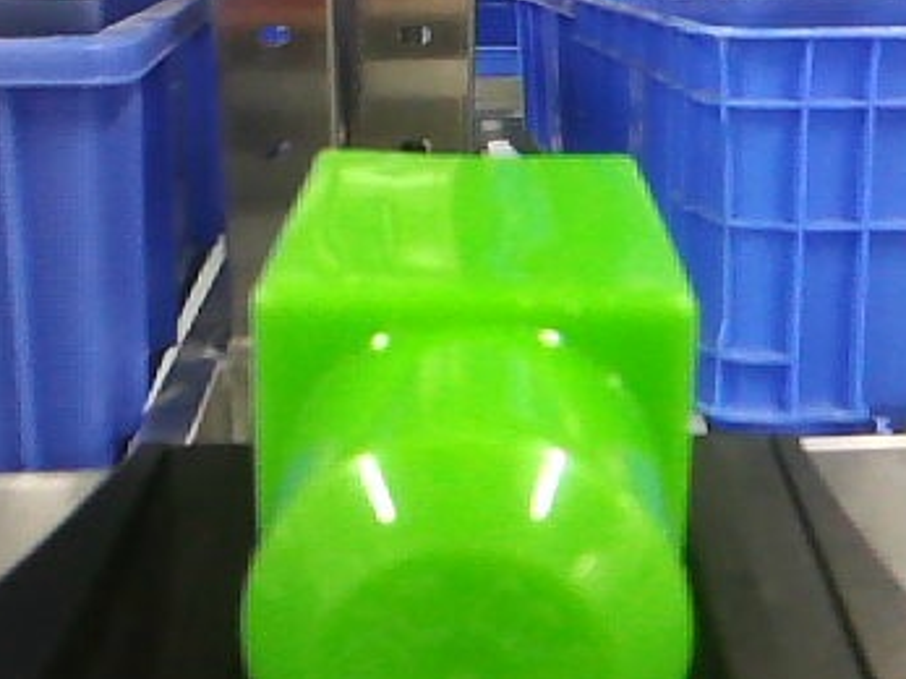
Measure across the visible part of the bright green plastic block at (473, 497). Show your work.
True size ≈ 2.9 cm
Edges: (258, 495), (689, 499)
Size in the image = √((689 - 258)² + (499 - 495)²) = 431 px
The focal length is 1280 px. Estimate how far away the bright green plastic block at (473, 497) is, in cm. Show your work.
Distance = focal length × true size / size in the image = 1280 × 2.9 / 431 = 8.6 cm
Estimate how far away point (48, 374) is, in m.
0.458
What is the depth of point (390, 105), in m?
0.562
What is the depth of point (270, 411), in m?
0.086
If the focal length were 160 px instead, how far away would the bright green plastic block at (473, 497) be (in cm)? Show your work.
Distance = focal length × true size / size in the image = 160 × 2.9 / 431 = 1.1 cm
